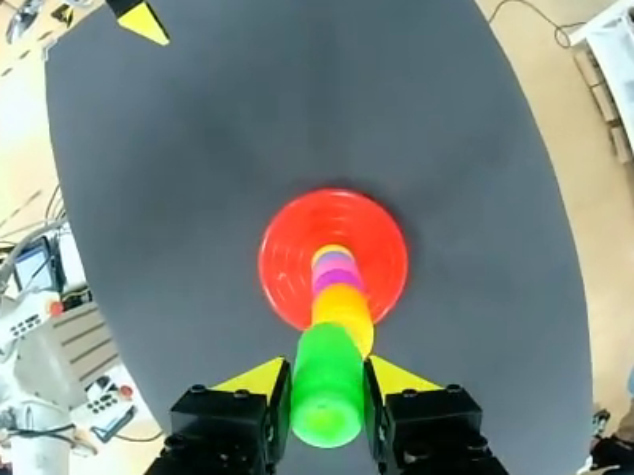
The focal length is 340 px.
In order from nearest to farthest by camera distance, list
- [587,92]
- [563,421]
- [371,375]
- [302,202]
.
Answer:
[371,375] < [302,202] < [563,421] < [587,92]

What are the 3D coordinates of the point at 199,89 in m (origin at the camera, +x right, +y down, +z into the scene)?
(-0.152, -0.188, 0.383)

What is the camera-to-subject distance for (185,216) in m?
0.39

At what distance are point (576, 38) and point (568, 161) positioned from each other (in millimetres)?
614

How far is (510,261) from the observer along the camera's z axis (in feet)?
1.27

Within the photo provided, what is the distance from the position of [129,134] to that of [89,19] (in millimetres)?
260

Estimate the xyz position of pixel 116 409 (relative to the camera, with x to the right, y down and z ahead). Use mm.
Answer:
(-365, 304, 467)

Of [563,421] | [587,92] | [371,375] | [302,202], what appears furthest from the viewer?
[587,92]

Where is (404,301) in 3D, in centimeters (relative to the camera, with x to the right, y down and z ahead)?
(10.5, 7.7, 39.4)

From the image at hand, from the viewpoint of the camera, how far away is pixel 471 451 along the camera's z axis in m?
0.06

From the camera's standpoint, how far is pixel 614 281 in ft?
3.52

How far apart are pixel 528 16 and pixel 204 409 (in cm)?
168.7

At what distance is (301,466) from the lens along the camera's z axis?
0.41 meters

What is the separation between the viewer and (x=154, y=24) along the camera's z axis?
165 mm

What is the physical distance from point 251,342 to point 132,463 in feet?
4.85

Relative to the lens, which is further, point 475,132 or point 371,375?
point 475,132

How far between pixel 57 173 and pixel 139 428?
124.2cm

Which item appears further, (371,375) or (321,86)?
(321,86)

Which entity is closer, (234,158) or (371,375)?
(371,375)

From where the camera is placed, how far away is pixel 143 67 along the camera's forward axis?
1.251 ft

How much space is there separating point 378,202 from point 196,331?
280mm

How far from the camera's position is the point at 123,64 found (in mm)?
381

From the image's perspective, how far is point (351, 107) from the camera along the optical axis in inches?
14.96
